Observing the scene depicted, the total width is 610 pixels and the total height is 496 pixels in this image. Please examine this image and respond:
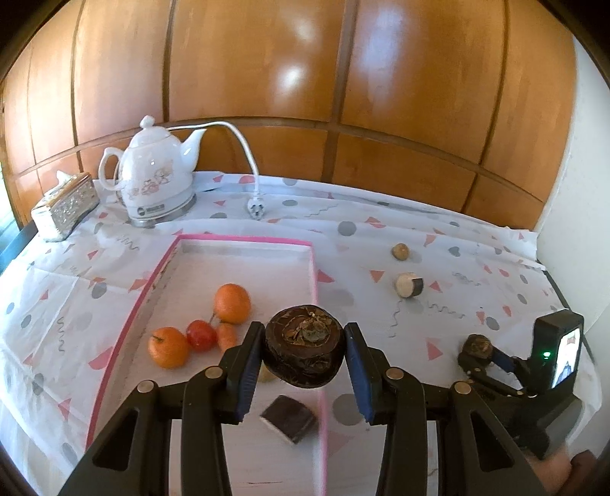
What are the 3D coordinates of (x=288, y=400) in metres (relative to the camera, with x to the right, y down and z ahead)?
(-0.010, 0.096, 0.148)

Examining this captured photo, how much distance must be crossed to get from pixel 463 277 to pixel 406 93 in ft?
1.243

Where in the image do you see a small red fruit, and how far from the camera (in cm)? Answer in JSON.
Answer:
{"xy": [201, 335], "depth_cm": 19.0}

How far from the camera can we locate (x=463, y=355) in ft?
0.706

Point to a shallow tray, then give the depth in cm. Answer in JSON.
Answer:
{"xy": [244, 241], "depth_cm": 30.0}

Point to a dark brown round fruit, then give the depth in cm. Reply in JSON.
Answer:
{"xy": [305, 350], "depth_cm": 9.9}

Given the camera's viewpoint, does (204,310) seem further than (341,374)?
Yes

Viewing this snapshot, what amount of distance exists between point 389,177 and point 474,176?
24.1 centimetres

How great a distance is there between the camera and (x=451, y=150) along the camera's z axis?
414 millimetres

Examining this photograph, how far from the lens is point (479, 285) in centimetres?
33.5

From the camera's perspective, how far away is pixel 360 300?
0.918ft

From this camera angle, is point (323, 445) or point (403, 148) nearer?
point (323, 445)

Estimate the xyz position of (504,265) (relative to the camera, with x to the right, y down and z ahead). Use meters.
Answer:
(0.467, -0.001, 0.396)

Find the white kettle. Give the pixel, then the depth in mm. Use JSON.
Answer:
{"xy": [153, 179], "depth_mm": 313}

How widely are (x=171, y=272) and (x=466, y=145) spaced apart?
2.098 feet

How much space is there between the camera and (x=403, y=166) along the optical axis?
45.6cm

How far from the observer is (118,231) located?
1.071 feet

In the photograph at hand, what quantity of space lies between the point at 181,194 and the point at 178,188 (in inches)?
0.63

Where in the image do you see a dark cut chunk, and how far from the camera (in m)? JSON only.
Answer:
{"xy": [289, 419], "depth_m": 0.136}

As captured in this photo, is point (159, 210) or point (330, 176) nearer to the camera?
point (159, 210)

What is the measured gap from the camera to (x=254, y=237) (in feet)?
0.980

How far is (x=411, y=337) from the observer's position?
24.5 centimetres
